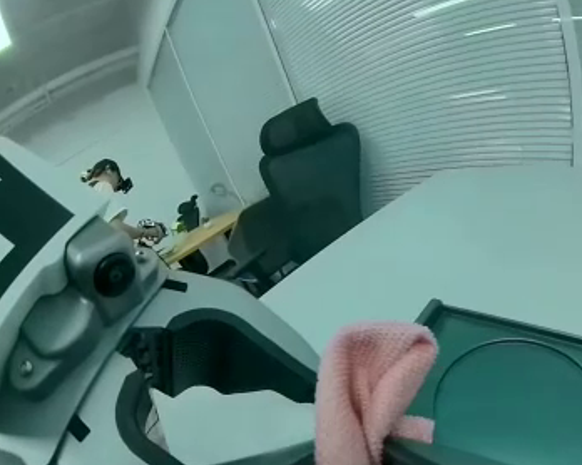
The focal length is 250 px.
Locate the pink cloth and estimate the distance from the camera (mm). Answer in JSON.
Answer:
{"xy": [367, 424], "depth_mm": 70}

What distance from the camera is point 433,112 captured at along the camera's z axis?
73.4 centimetres

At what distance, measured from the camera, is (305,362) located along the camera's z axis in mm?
116

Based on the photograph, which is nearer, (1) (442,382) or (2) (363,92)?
(1) (442,382)

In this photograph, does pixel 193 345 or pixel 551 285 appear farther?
pixel 551 285

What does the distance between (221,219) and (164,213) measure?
1.233 metres

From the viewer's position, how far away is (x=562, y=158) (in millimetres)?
454

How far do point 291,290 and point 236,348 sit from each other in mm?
303

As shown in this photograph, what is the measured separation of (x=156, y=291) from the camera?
0.396 ft

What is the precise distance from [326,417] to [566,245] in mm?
361

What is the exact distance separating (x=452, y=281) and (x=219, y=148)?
6.576 feet

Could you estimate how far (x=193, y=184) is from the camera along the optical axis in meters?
2.893

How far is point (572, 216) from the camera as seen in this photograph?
0.245m

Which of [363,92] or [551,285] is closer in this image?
[551,285]

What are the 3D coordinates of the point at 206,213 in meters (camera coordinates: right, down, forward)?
(-0.947, -0.232, 2.995)

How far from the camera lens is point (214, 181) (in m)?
2.381

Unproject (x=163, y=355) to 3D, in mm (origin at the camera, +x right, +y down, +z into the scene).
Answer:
(-65, 54, 113)

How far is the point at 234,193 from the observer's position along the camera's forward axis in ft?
7.110
